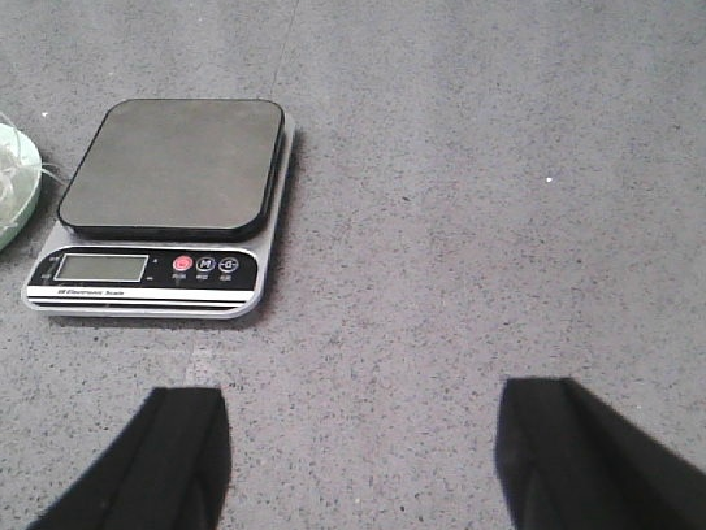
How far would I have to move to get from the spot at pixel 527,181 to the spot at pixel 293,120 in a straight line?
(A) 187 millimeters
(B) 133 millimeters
A
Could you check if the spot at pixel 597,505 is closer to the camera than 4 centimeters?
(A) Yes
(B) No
B
